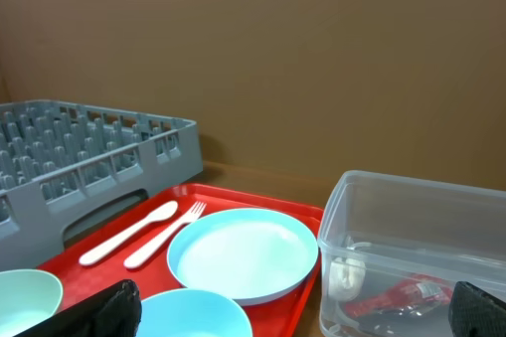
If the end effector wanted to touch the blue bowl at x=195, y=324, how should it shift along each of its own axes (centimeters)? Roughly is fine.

9cm left; 17cm down; 14cm forward

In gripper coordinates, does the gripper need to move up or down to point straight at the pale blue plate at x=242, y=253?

down

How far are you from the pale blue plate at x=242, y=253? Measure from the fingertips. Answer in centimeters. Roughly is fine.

approximately 33cm

